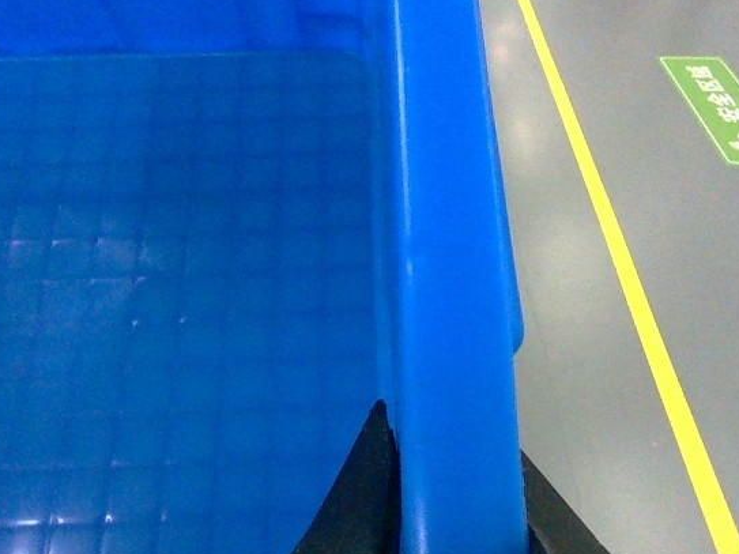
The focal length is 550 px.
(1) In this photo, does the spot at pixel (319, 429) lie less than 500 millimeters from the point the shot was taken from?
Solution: Yep.
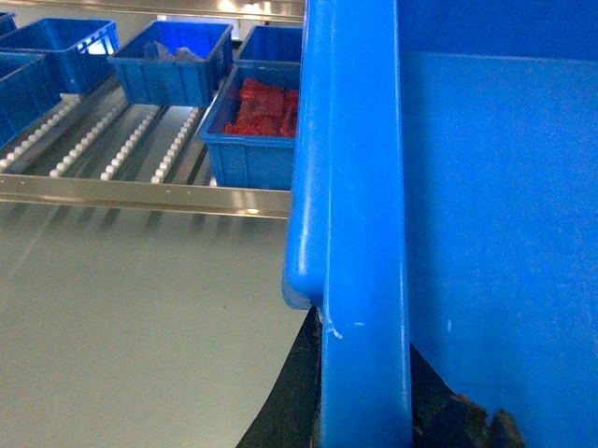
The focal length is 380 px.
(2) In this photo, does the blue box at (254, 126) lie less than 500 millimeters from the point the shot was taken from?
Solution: Nope.
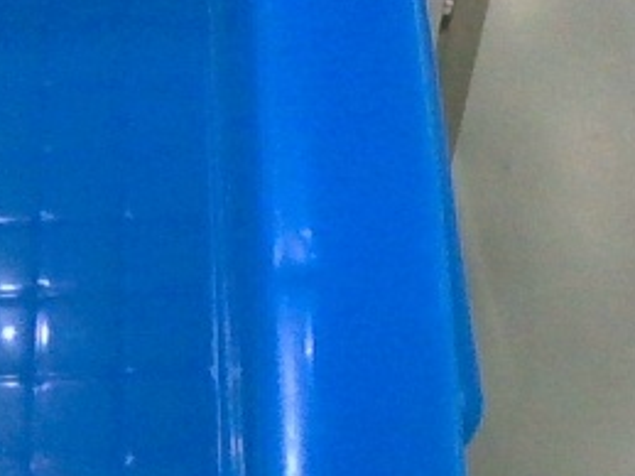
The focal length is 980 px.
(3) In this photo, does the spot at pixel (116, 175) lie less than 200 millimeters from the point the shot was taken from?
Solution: Nope.
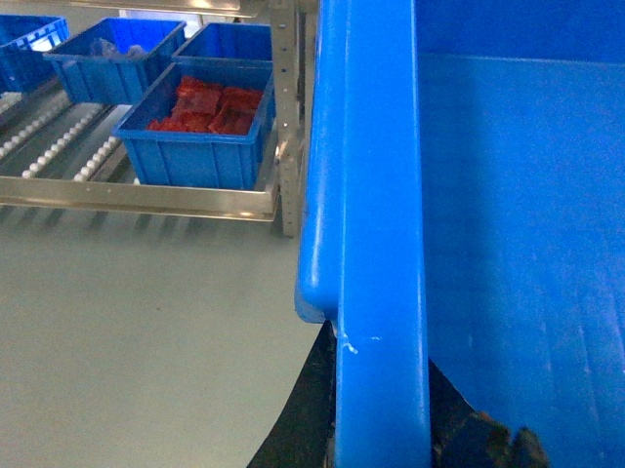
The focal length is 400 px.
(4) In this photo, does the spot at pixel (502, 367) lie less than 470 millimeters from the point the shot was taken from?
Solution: Yep.
